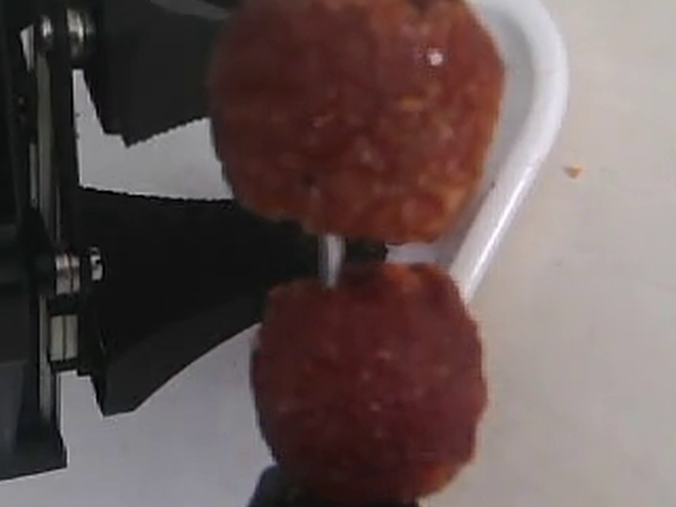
how far away is the spot at pixel (68,256) from the camera in this shot
(Unit: centimeters) -> 16.6
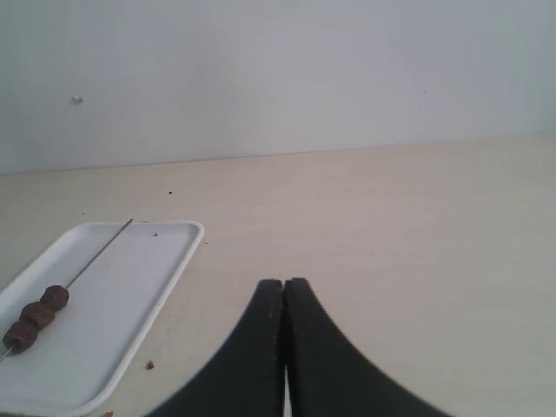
how far away is the spot at pixel (211,187) from the camera in this shot
(Unit: centimeters) -> 61.5
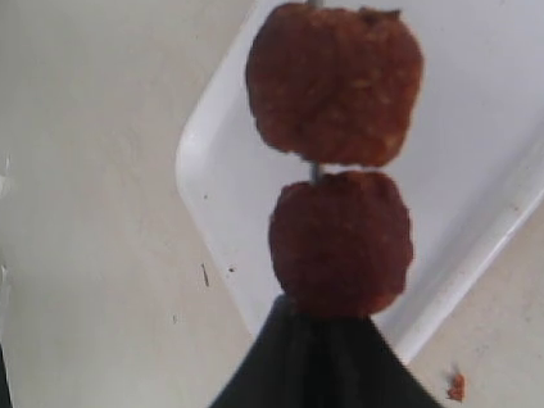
how far away is the spot at pixel (389,257) from the camera in this shot
(Unit: centimeters) -> 9.9
